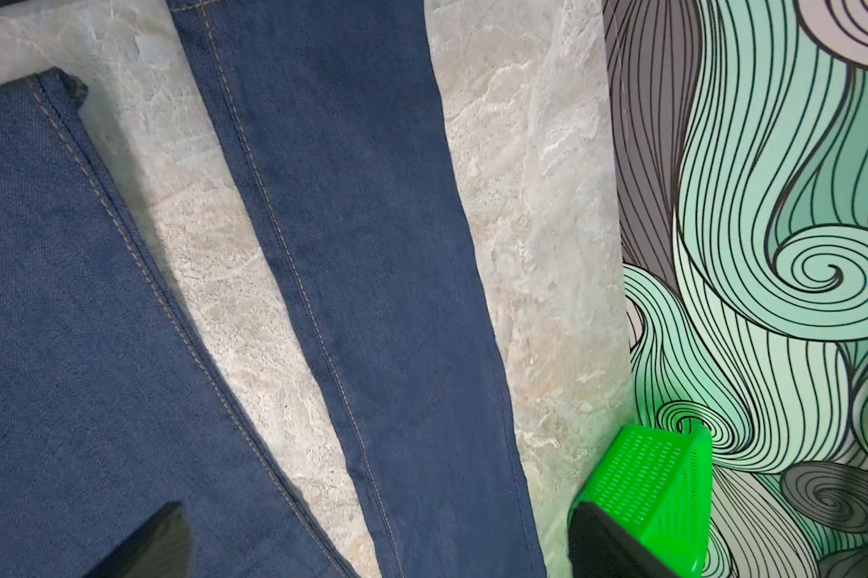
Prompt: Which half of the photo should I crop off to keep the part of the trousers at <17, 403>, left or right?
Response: Right.

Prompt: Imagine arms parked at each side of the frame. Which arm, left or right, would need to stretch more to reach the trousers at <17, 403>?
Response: Right.

